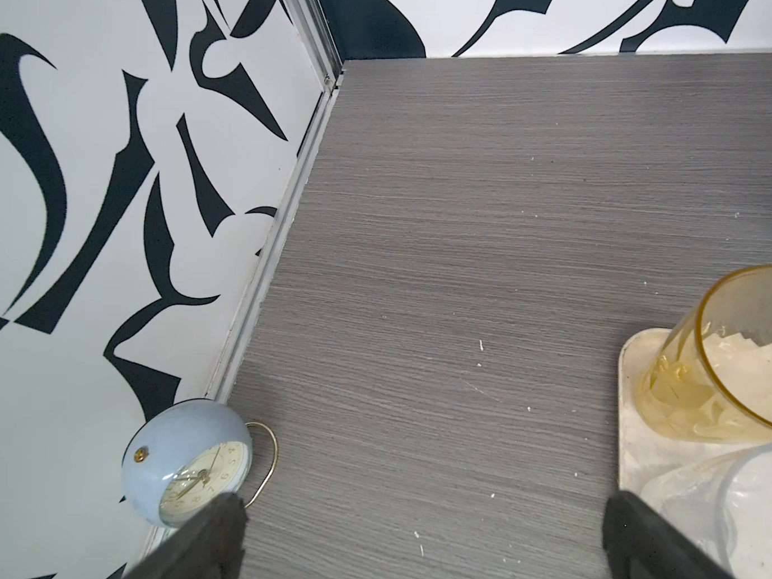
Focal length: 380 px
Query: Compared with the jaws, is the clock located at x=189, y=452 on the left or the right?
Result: Confirmed: left.
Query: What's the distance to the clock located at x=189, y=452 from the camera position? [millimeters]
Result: Estimated at 271 millimetres.
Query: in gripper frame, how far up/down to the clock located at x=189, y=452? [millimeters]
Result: It's 123 millimetres down.
